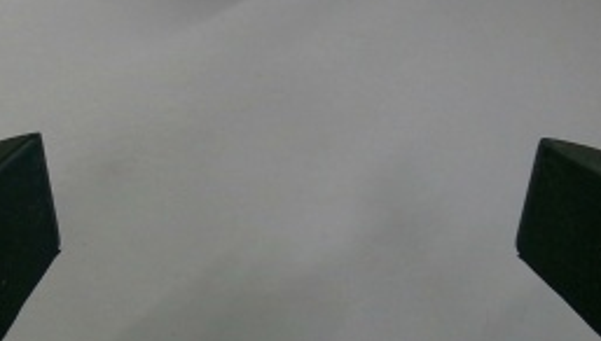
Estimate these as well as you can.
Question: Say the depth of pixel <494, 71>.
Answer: around 188 millimeters

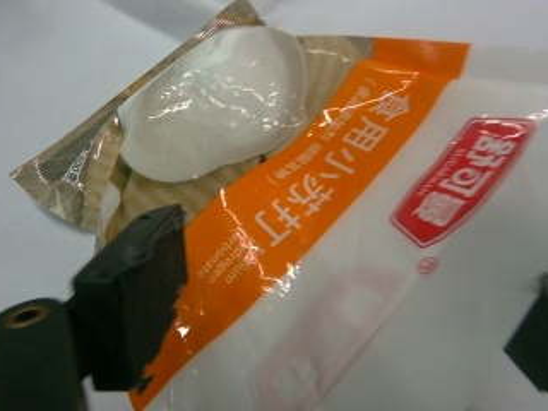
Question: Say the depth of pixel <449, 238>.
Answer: around 105 millimeters

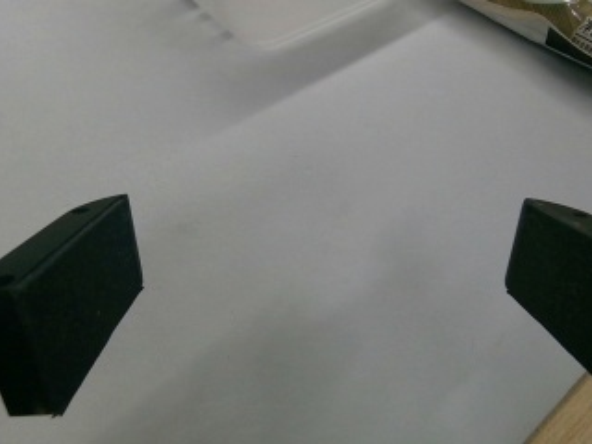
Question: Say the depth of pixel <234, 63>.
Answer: around 220 millimeters

